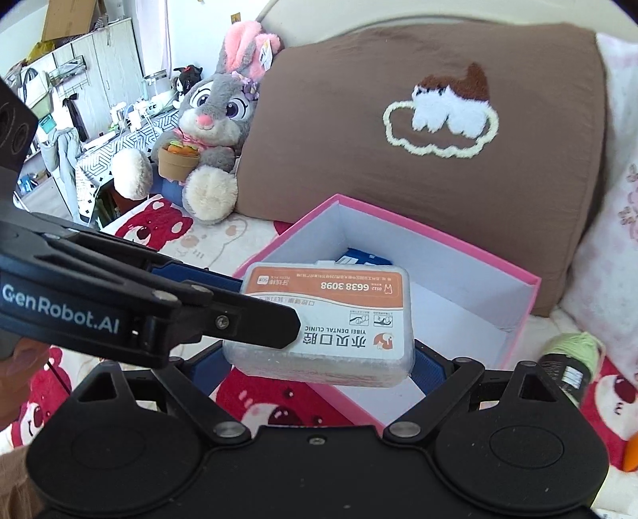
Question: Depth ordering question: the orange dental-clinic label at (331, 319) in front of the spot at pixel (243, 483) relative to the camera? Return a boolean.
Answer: False

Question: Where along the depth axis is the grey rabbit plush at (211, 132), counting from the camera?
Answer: The camera sees the grey rabbit plush at (211, 132) at a depth of 22.0 inches.

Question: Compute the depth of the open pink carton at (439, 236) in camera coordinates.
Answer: Relative to the camera, the open pink carton at (439, 236) sits at a depth of 12.2 inches.

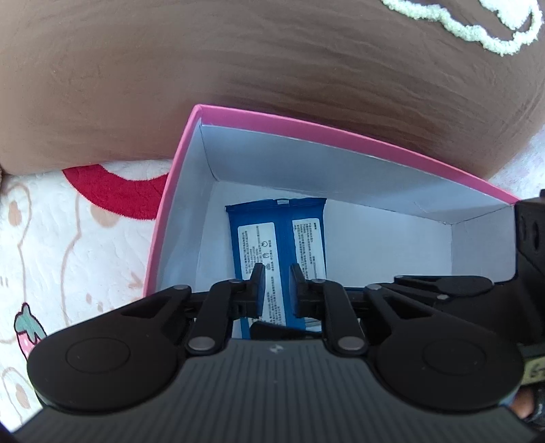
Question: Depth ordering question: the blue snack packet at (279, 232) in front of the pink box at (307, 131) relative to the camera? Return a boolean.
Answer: False

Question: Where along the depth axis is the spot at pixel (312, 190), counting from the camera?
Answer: The camera sees the spot at pixel (312, 190) at a depth of 8.8 inches.

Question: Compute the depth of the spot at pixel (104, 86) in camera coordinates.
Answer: Relative to the camera, the spot at pixel (104, 86) sits at a depth of 5.1 inches.

